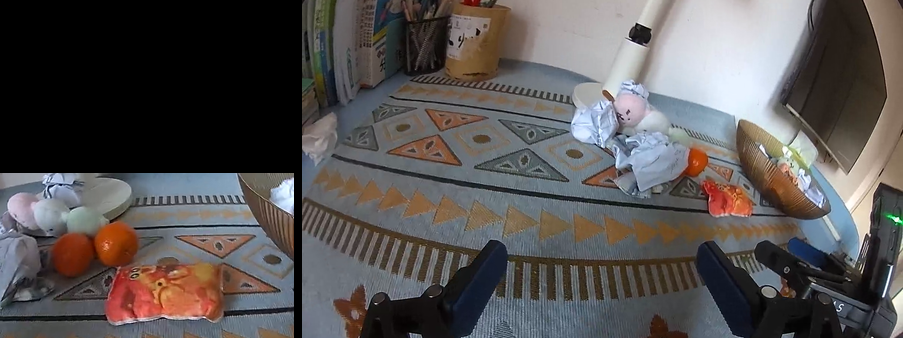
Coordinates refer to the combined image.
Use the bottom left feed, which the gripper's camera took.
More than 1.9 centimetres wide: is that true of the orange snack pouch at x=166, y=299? yes
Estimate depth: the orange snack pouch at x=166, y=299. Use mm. around 182 millimetres
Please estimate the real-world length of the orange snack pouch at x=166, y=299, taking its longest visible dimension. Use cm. around 8.2 centimetres
